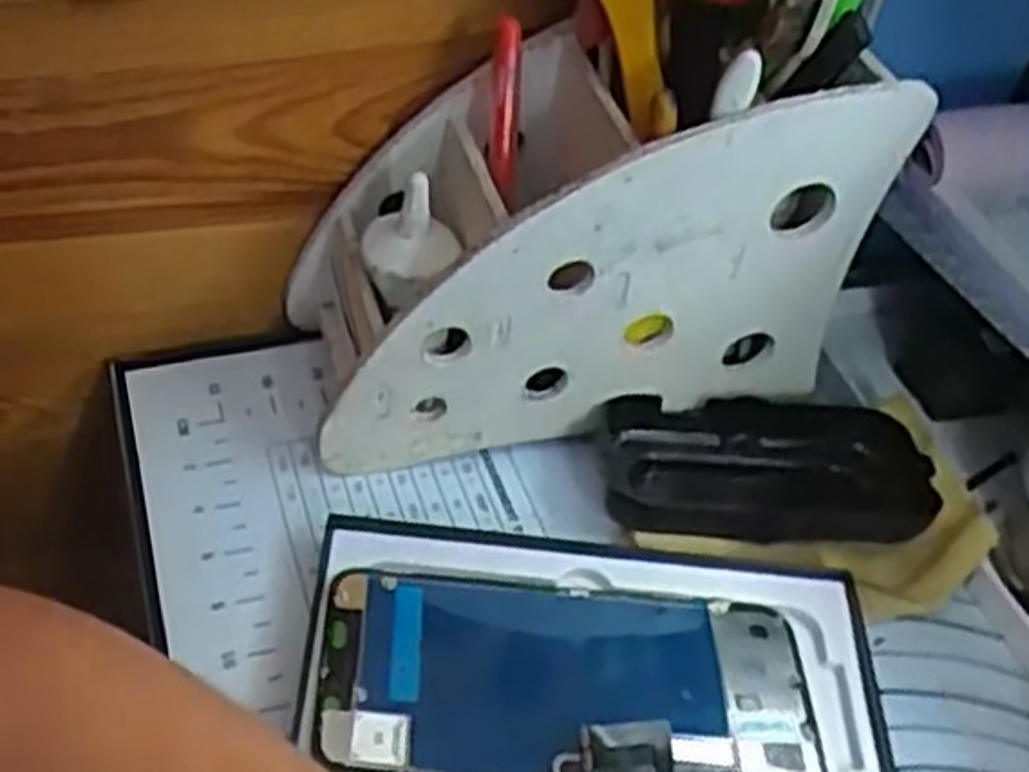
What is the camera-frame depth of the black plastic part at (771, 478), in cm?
41.2
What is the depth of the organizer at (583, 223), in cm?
41.8
